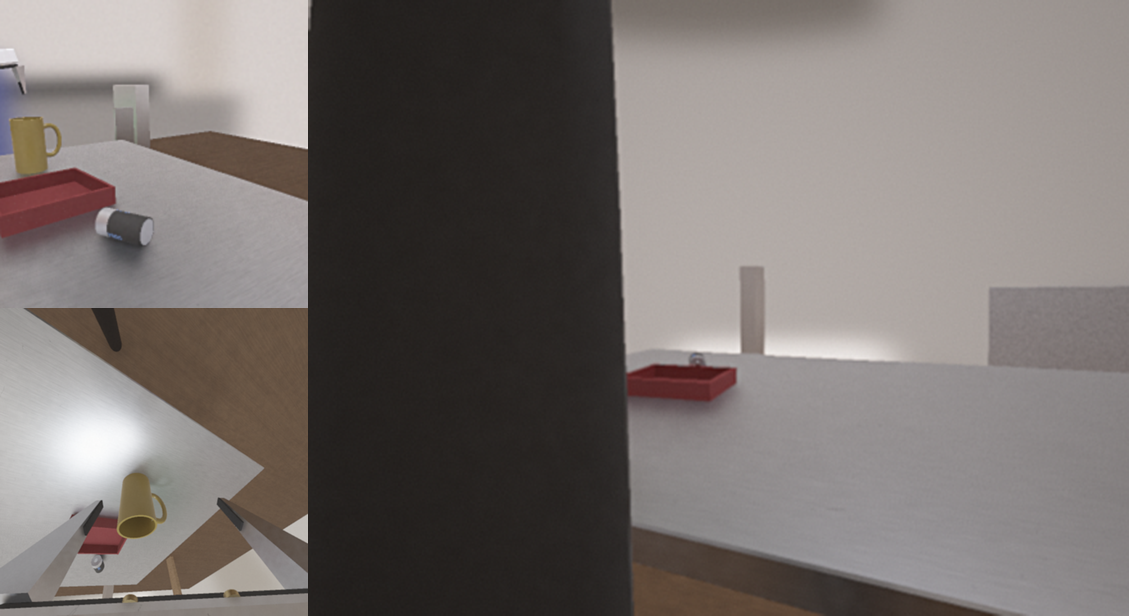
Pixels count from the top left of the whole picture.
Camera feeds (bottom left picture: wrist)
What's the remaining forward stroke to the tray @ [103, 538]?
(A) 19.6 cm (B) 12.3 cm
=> A
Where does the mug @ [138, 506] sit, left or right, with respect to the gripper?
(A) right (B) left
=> B
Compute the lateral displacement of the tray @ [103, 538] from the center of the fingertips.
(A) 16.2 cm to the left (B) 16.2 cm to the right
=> A
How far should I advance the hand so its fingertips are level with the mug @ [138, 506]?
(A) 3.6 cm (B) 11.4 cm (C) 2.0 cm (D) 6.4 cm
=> D
